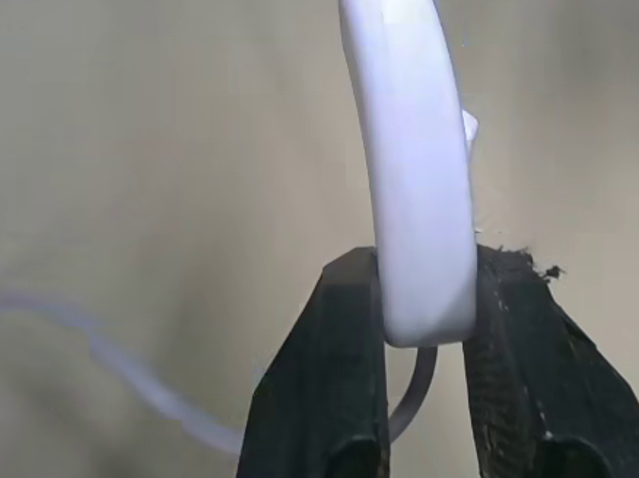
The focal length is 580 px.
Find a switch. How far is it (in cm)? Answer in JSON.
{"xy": [412, 166], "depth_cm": 8.1}
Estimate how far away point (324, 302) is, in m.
0.074
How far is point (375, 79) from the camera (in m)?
0.082
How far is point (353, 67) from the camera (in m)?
0.086
